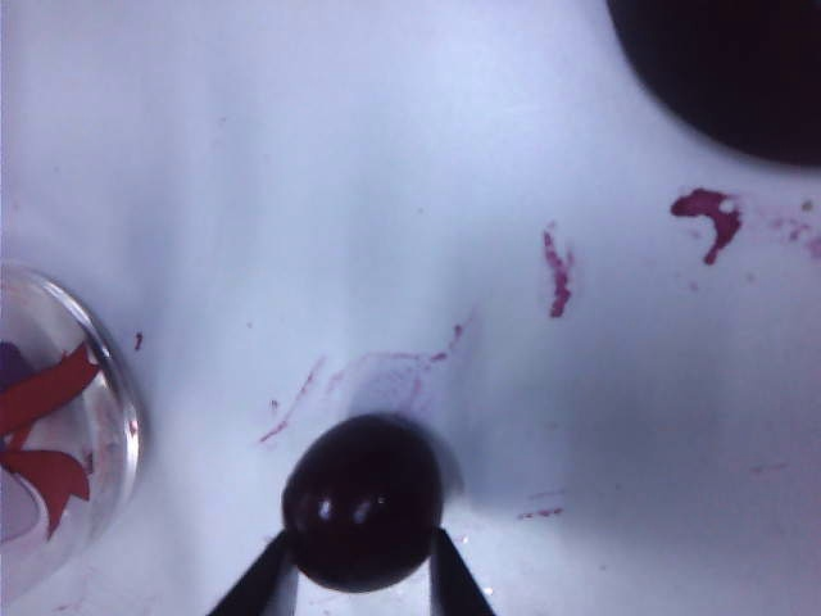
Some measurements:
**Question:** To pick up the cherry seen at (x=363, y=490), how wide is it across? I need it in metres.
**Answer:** approx. 0.028 m

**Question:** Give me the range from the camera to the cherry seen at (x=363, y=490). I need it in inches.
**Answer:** approx. 3.8 in

